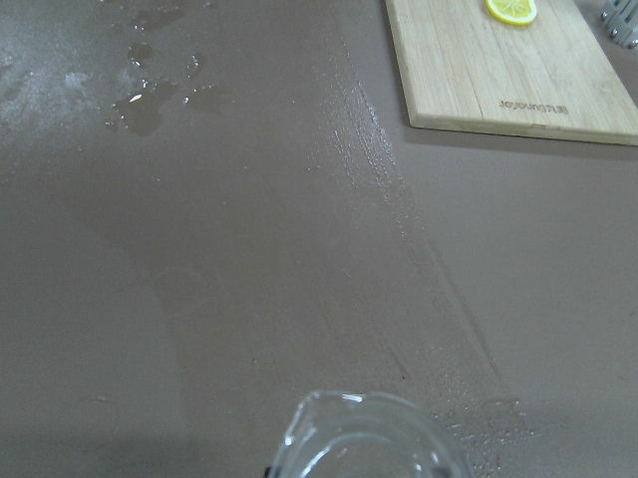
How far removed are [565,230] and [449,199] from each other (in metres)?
0.100

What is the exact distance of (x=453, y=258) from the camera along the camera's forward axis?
1.146 feet

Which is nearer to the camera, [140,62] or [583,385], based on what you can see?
[583,385]

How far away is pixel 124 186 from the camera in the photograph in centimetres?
34.0

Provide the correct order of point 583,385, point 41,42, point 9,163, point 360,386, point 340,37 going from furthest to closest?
point 340,37 > point 41,42 > point 9,163 > point 583,385 > point 360,386

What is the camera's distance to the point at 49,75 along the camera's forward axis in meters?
0.389

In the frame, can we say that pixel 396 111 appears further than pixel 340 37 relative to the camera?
No

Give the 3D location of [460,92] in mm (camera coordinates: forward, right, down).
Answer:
(432, 131, -136)

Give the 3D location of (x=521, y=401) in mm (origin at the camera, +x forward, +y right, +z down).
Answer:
(297, 130, 106)

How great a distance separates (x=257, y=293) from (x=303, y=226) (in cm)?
6.5

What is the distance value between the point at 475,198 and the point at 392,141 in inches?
3.41

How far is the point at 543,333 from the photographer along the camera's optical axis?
32.7cm

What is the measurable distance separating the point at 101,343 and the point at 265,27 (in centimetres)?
34.6

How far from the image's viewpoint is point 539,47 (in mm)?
494

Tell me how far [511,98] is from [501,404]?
0.942 feet

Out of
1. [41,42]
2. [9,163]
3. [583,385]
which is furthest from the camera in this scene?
[41,42]

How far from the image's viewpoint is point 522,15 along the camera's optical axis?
50.9 centimetres

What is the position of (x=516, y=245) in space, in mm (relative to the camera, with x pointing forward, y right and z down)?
(365, 156, 6)

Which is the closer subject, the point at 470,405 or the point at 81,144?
the point at 470,405

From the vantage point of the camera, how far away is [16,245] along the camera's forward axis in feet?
0.992

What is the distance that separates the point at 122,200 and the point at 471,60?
0.355 metres

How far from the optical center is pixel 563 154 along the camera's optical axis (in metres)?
0.430

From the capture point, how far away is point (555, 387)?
0.306 meters
